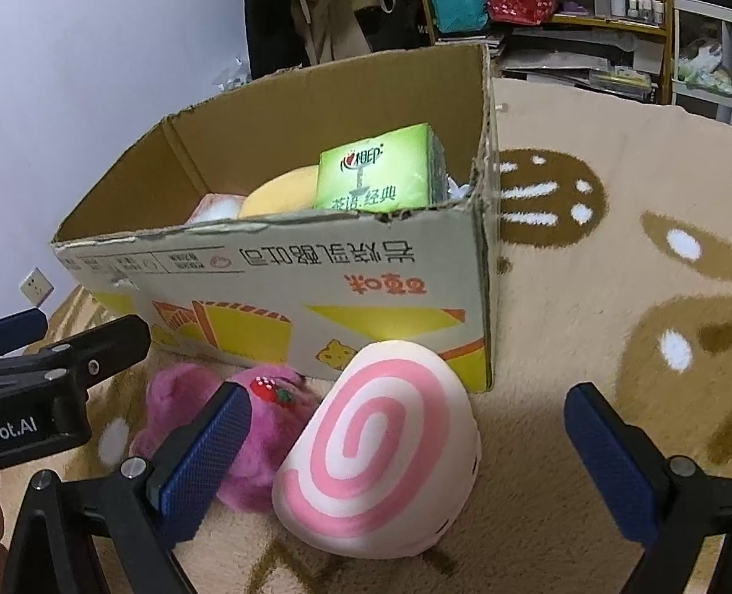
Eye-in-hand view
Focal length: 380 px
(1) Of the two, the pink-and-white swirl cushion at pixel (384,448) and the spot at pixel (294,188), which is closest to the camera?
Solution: The pink-and-white swirl cushion at pixel (384,448).
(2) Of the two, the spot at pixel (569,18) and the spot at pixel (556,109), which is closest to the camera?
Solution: The spot at pixel (556,109).
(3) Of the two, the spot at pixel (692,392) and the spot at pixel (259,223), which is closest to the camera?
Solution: The spot at pixel (259,223).
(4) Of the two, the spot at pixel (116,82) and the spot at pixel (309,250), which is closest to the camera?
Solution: The spot at pixel (309,250).
